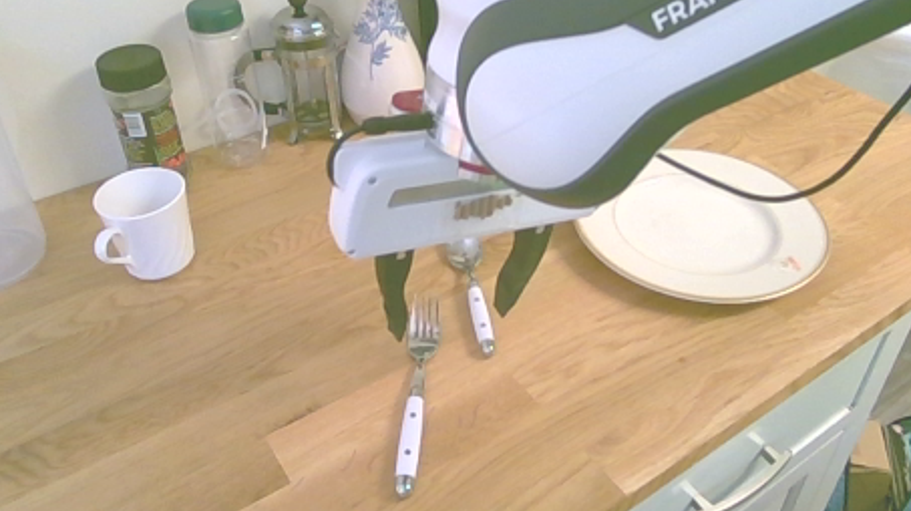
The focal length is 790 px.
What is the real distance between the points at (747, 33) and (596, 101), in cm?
6.1
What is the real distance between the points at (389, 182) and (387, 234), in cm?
4.2
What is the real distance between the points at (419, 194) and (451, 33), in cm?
10.9
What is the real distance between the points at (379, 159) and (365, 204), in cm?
3.1
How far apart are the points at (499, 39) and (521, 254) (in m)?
0.279
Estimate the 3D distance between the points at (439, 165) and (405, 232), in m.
0.054
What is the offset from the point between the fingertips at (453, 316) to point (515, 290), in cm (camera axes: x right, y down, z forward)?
4.8, -2.1, -0.7
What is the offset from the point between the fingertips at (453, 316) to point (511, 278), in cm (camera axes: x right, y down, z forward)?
4.5, -3.1, -1.4
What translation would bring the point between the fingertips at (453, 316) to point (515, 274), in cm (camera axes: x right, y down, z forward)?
4.7, -3.5, -2.0
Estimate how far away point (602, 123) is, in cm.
32.1
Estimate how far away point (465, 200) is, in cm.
52.5
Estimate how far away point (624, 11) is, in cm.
30.3
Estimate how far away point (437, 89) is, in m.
0.473
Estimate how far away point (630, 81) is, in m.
0.310
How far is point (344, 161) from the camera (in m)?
0.486
